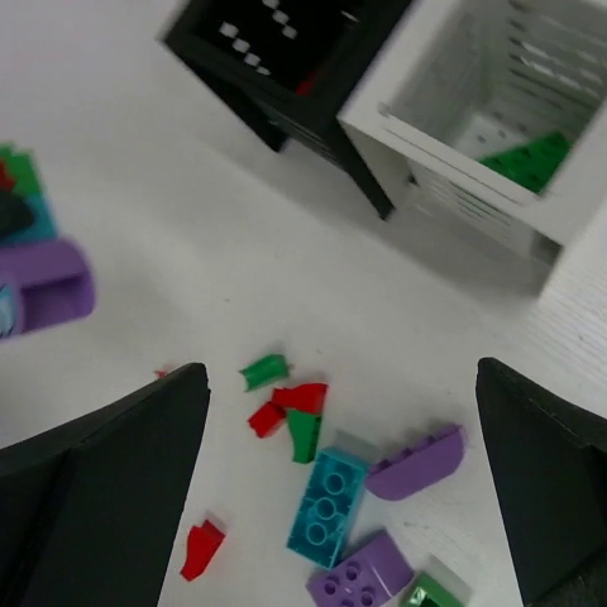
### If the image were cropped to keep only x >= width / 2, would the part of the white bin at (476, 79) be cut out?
no

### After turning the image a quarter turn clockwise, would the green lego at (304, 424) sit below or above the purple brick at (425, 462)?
above

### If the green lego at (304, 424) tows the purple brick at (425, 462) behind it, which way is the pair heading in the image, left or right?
left

